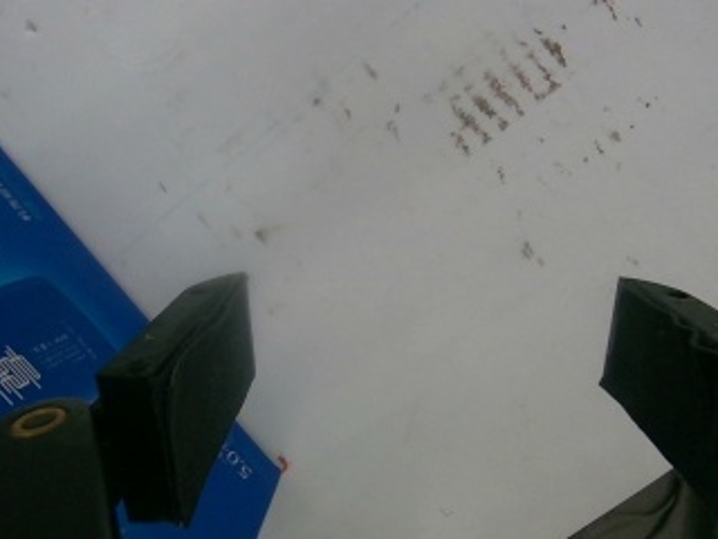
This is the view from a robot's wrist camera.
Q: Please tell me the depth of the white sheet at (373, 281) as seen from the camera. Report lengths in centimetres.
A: 26.9 centimetres.
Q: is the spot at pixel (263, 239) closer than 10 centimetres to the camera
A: No.
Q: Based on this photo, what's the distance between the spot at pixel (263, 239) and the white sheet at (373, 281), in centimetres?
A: 6.4 centimetres.
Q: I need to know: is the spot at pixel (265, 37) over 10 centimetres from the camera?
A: Yes.
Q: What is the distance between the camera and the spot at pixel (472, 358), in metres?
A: 0.274 metres.
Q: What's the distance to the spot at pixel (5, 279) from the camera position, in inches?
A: 8.1 inches.
